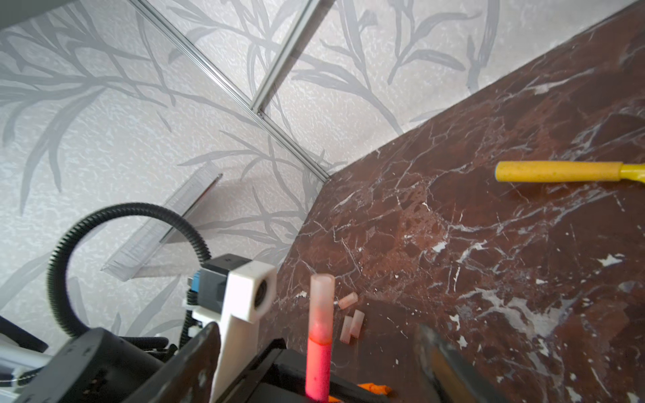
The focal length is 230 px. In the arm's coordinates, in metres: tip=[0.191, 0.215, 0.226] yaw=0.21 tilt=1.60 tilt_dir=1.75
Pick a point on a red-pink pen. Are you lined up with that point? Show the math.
Red-pink pen: at (323, 281)
Going straight down, the gripper lands: below the image
Offset right in the image ≈ -0.004 m
Offset up in the image ≈ 0.041 m
Image right, in the arm's axes = (cos(yaw), sin(yaw)) = (cos(0.21), sin(0.21)) = (0.978, 0.208)
Image up, in the arm's axes = (-sin(yaw), cos(yaw)) = (-0.208, 0.978)
Move = offset right × image right + offset up × image up = -0.004 × (0.978, 0.208) + 0.041 × (-0.208, 0.978) = (-0.012, 0.039) m
Goal = tip + move = (0.191, 0.215) + (-0.012, 0.039) = (0.179, 0.254) m
Length of the move = √((-0.012)² + 0.039²) = 0.041 m
Lined up (within 0.02 m)? 0.041 ≥ 0.02, so no
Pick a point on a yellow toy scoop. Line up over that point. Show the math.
Yellow toy scoop: at (511, 171)
Going straight down, the gripper lands: below the image
Offset right in the image ≈ 0.171 m
Offset up in the image ≈ 0.206 m
Image right, in the arm's axes = (cos(yaw), sin(yaw)) = (cos(0.21), sin(0.21)) = (0.978, 0.208)
Image up, in the arm's axes = (-sin(yaw), cos(yaw)) = (-0.208, 0.978)
Move = offset right × image right + offset up × image up = 0.171 × (0.978, 0.208) + 0.206 × (-0.208, 0.978) = (0.124, 0.237) m
Goal = tip + move = (0.191, 0.215) + (0.124, 0.237) = (0.315, 0.452) m
Length of the move = √(0.124² + 0.237²) = 0.267 m
Lined up before the move (within 0.02 m)? 0.267 ≥ 0.02, so no
